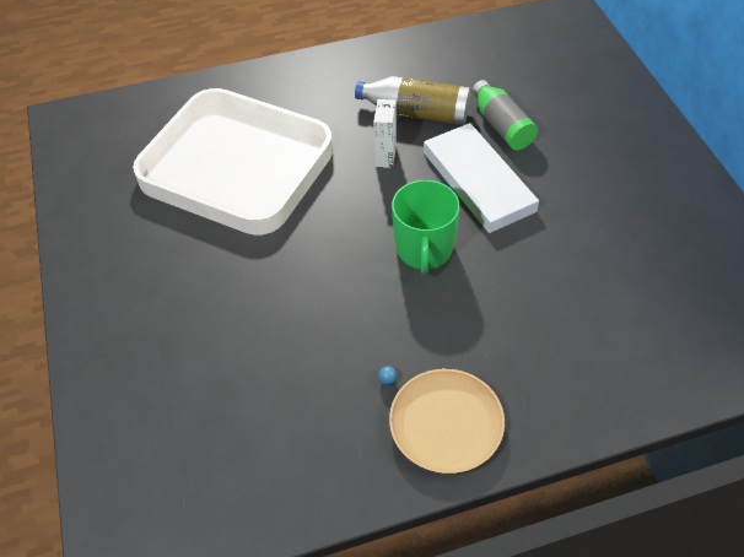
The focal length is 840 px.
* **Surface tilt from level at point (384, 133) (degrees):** 90
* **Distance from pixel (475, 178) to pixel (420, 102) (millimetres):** 175
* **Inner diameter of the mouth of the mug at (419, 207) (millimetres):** 92
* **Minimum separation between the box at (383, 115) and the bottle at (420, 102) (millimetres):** 53
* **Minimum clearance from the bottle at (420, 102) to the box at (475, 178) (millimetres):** 8
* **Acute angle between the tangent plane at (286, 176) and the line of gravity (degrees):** 90
